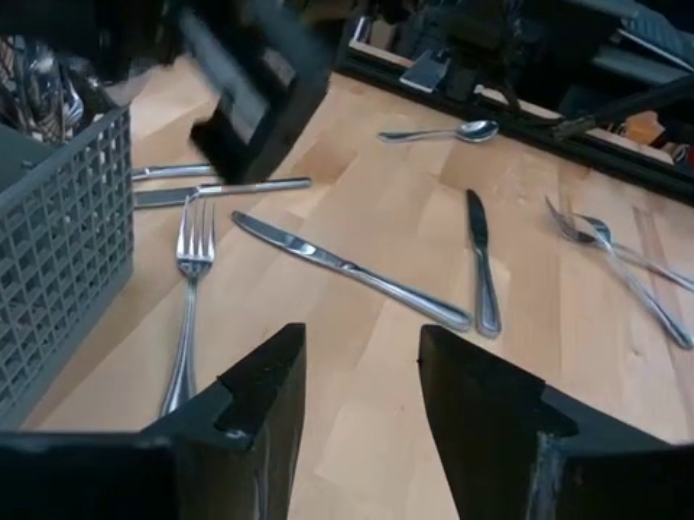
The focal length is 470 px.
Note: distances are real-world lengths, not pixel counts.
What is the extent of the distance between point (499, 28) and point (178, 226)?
0.477m

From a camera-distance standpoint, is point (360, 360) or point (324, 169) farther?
point (324, 169)

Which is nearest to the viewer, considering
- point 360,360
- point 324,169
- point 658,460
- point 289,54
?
point 658,460

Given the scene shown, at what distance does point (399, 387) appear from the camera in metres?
0.315

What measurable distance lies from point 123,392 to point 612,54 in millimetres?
1031

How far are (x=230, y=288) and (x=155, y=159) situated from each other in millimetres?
176

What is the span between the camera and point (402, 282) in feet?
1.293

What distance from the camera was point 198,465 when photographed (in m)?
0.045

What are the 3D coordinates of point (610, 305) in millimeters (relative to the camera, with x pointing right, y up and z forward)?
(239, -42, 446)

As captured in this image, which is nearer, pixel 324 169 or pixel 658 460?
pixel 658 460

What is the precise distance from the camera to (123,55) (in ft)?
0.506

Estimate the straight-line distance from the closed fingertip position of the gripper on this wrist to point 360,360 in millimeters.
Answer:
219

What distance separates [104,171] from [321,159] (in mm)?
293

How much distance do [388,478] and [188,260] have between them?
20.5cm

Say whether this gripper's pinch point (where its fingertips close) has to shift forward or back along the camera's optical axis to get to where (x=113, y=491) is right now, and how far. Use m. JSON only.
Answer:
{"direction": "back", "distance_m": 0.076}

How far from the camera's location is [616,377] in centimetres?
37.8

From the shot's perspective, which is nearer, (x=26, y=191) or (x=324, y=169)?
(x=26, y=191)

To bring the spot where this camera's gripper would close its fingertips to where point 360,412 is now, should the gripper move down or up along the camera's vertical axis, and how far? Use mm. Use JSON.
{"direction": "down", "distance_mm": 75}

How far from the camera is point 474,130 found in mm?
645

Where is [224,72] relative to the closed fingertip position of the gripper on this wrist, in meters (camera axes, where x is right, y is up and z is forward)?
(-0.041, 0.081, 0.040)

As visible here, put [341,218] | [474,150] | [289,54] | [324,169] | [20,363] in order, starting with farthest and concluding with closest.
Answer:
[474,150] → [324,169] → [341,218] → [20,363] → [289,54]

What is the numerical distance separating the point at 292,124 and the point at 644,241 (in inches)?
20.96

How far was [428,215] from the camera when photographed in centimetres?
47.9

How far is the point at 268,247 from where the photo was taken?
15.06 inches

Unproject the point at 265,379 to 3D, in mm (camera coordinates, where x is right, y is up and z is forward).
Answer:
(-14, -20, 76)

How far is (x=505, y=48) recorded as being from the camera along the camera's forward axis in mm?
636

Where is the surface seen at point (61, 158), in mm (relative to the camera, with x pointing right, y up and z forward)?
(-126, 45, 196)
